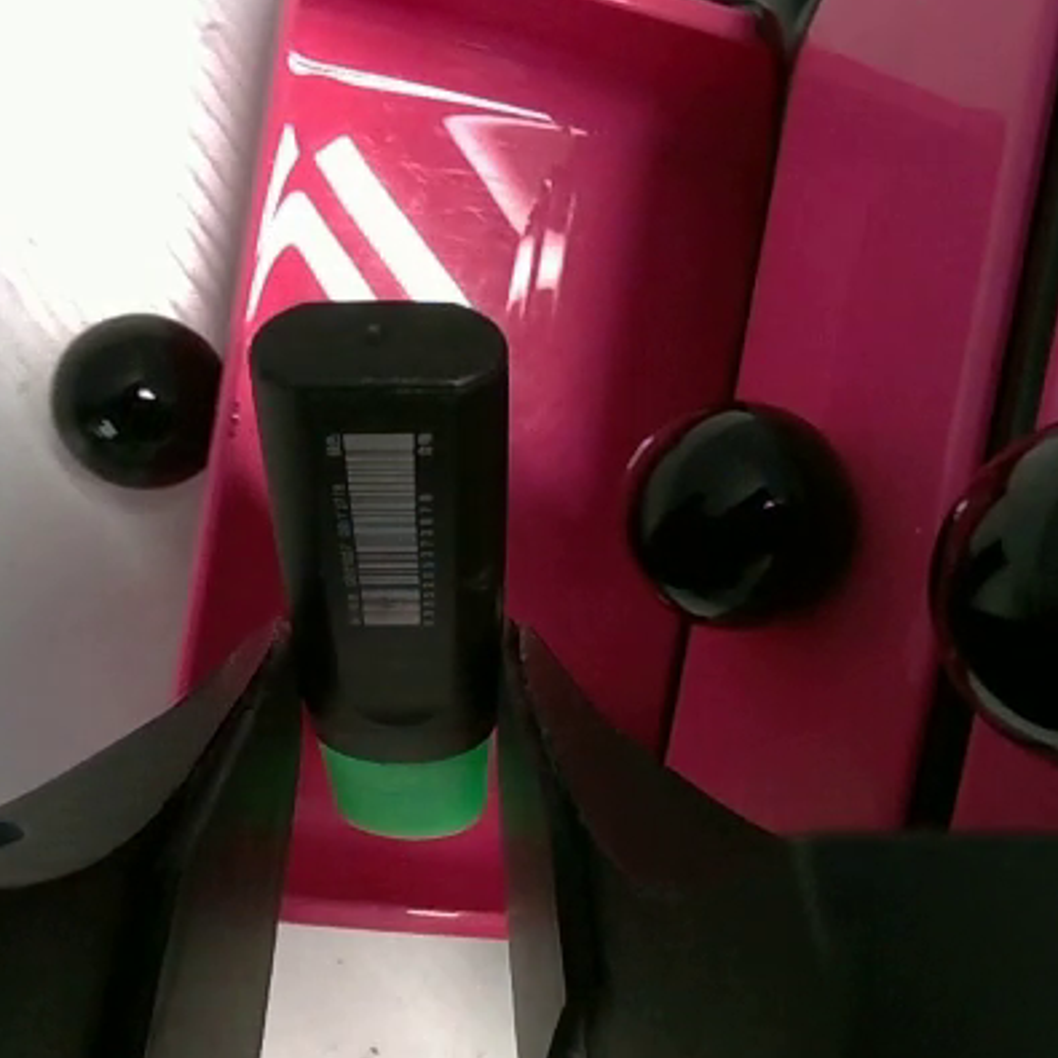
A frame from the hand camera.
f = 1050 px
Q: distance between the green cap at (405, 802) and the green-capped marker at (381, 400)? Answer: Roughly 0.069 meters
